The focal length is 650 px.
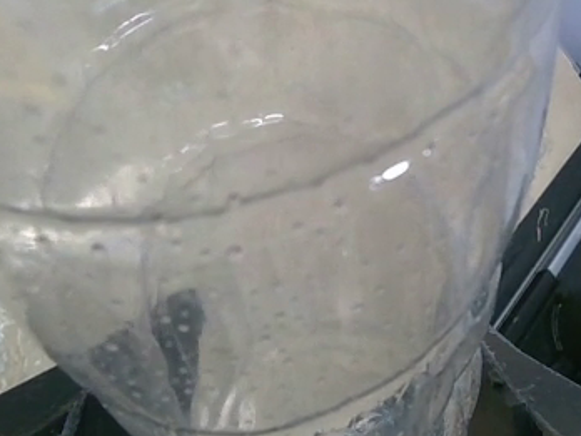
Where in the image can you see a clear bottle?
(226, 134)

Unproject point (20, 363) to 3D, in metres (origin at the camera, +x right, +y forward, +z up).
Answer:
(-0.125, 0.316, -0.068)

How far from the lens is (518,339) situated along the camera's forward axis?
0.455 m

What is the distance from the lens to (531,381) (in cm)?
9.2

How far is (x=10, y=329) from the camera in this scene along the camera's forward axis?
0.318m

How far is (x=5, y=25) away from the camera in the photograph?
222 millimetres

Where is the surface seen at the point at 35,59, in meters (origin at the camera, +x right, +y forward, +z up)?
(-0.082, 0.217, 0.051)

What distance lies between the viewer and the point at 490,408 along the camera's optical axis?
0.306ft

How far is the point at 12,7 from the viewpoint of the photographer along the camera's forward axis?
224 millimetres

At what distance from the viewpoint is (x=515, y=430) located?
0.079 meters

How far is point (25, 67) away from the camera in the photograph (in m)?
0.216
